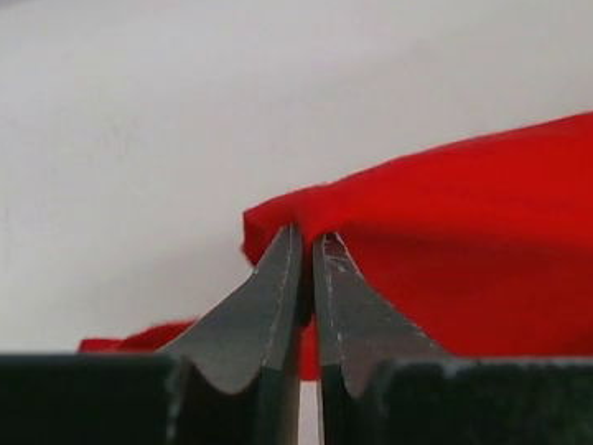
What distance separates pixel 27,22 from pixel 440,99? Give it in inches. No need to be exact. Don't use digits.
eighteen inches

Estimate the camera's range to pixel 33,40. Give it in inches. No need to be exact. Don't use digits.
twenty-eight inches

So how far away from us is pixel 27,22 in this picture? Give it in inches. No need to be exact. Don't use digits.
twenty-eight inches

If you measured from the camera, would pixel 438,38 or pixel 338,276 be closer?
pixel 338,276

the camera and pixel 440,99 less than 19 inches apart? Reply YES or NO.
NO

How far is pixel 33,40 located from pixel 338,276? Give it in inches. No need to be exact. Don't use digits.
twenty-seven inches

How far does pixel 9,172 lie from the point of view of this shot? Give it in inches. No need to be exact. Don't use digits.
twenty-five inches

